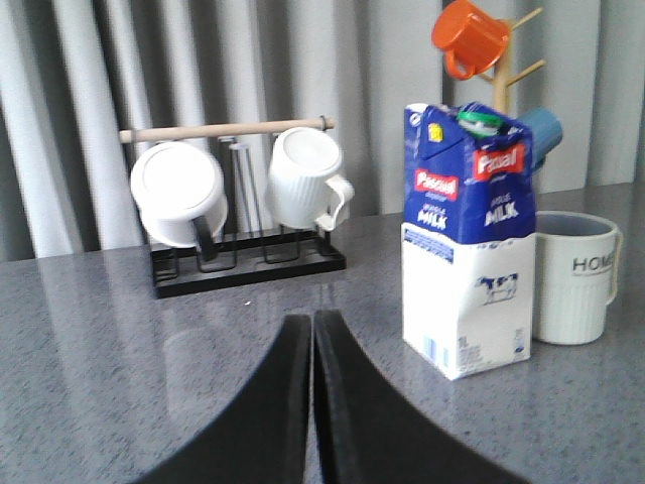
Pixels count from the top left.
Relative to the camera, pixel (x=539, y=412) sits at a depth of 13.0 in.
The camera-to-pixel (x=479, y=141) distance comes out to 12.7 in.
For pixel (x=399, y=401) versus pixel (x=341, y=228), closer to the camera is pixel (x=399, y=401).
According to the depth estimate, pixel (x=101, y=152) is 26.4 in from the camera.
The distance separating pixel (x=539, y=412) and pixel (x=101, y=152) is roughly 23.5 in.
